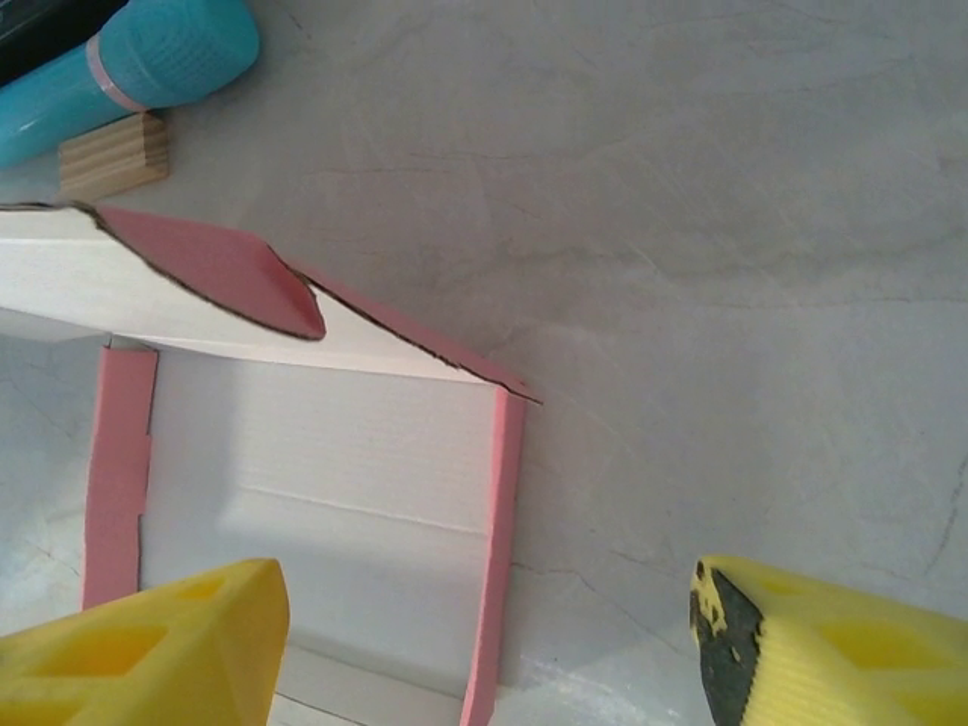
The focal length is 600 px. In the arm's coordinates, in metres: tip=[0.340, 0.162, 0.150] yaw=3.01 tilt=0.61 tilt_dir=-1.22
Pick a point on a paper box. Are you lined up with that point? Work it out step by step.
Paper box: at (283, 419)
Where the gripper would land if lowered vertically: (600, 484)
Offset right in the picture ≈ -0.144 m
Offset up in the picture ≈ 0.025 m
Picture right, in the arm's axes = (cos(yaw), sin(yaw)) = (cos(3.01), sin(3.01)) = (-0.991, 0.131)
Picture up, in the arm's axes = (-sin(yaw), cos(yaw)) = (-0.131, -0.991)
Move = offset right · picture right + offset up · picture up = -0.144 · (-0.991, 0.131) + 0.025 · (-0.131, -0.991) = (0.139, -0.044) m
Target = tip + move = (0.340, 0.162) + (0.139, -0.044) = (0.479, 0.118) m
Distance to move = √(0.139² + (-0.044)²) = 0.146 m
Lined up (within 0.02 m)? 0.146 ≥ 0.02, so no
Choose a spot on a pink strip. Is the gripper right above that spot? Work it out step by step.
Pink strip: at (126, 386)
Where the gripper would land if lowered vertically: (600, 484)
Offset right in the picture ≈ -0.236 m
Offset up in the picture ≈ 0.042 m
Picture right, in the arm's axes = (cos(yaw), sin(yaw)) = (cos(3.01), sin(3.01)) = (-0.991, 0.131)
Picture up, in the arm's axes = (-sin(yaw), cos(yaw)) = (-0.131, -0.991)
Move = offset right · picture right + offset up · picture up = -0.236 · (-0.991, 0.131) + 0.042 · (-0.131, -0.991) = (0.228, -0.073) m
Target = tip + move = (0.340, 0.162) + (0.228, -0.073) = (0.568, 0.089) m
Distance to move = √(0.228² + (-0.073)²) = 0.239 m
Lined up (within 0.02 m)? 0.239 ≥ 0.02, so no
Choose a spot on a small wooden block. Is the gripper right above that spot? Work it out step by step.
Small wooden block: at (118, 158)
Where the gripper would land if lowered vertically: (600, 484)
Offset right in the picture ≈ -0.231 m
Offset up in the picture ≈ 0.156 m
Picture right, in the arm's axes = (cos(yaw), sin(yaw)) = (cos(3.01), sin(3.01)) = (-0.991, 0.131)
Picture up, in the arm's axes = (-sin(yaw), cos(yaw)) = (-0.131, -0.991)
Move = offset right · picture right + offset up · picture up = -0.231 · (-0.991, 0.131) + 0.156 · (-0.131, -0.991) = (0.208, -0.185) m
Target = tip + move = (0.340, 0.162) + (0.208, -0.185) = (0.548, -0.023) m
Distance to move = √(0.208² + (-0.185)²) = 0.278 m
Lined up (within 0.02 m)? 0.278 ≥ 0.02, so no
